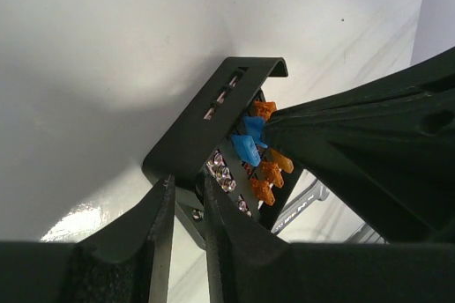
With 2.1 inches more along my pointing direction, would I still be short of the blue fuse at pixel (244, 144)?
no
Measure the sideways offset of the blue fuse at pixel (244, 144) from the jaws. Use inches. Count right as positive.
1.3
